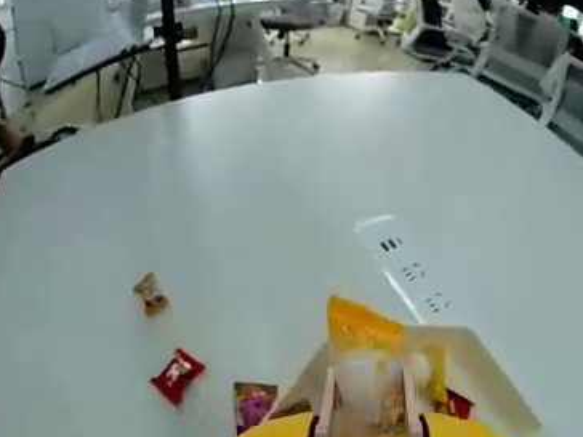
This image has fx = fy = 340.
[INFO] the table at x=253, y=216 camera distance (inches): 15.3
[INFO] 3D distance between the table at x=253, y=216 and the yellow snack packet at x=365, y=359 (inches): 11.1
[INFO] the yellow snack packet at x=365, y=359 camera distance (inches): 4.8
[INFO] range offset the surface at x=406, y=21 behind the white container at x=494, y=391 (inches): 117.4
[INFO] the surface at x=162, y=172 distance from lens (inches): 18.0
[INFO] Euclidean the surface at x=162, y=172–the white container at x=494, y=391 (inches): 18.6
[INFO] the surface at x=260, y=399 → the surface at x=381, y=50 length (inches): 156.0
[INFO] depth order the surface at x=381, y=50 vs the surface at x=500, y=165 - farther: surface at x=381, y=50
